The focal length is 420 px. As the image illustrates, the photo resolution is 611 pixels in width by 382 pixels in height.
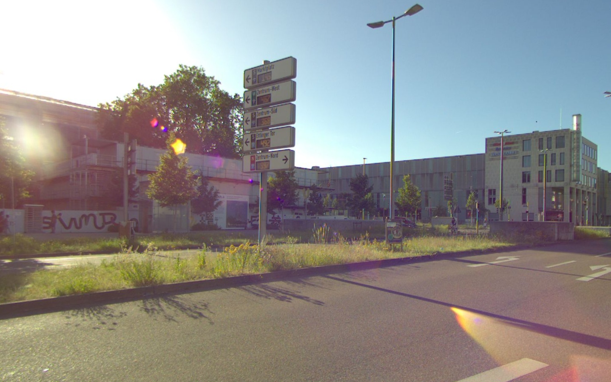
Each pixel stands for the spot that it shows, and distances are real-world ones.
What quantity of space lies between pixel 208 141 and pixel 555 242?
47.5 m

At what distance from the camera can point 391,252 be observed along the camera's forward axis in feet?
41.6

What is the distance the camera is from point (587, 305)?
6.73 meters

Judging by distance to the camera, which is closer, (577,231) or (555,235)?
(555,235)

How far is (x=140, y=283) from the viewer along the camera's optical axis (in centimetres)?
704

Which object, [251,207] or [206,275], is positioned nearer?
[206,275]

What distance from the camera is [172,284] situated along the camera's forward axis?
741 cm

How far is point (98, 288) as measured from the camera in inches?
257

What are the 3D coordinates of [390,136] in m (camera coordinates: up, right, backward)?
(1.95, 3.18, -15.86)

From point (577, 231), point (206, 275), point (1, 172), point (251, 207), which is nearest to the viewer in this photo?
point (206, 275)

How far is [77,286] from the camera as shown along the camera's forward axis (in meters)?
6.49

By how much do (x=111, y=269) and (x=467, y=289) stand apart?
7.21 m

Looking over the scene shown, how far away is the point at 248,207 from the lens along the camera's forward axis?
54.6 metres

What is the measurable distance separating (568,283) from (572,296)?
162cm

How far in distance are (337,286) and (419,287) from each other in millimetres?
1585

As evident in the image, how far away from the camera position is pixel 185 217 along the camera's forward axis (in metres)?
36.4

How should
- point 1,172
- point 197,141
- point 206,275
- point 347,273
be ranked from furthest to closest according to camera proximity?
point 197,141 > point 1,172 > point 347,273 > point 206,275

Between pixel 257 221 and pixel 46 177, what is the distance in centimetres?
3403

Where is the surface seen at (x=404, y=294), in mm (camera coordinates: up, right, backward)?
(-1761, 1759, -7349)

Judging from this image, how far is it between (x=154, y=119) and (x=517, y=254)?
55743 millimetres

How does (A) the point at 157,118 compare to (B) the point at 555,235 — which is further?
(A) the point at 157,118

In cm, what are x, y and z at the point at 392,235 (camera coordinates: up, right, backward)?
(-158, 325, -1556)

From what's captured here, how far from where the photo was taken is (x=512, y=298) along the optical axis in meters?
7.16
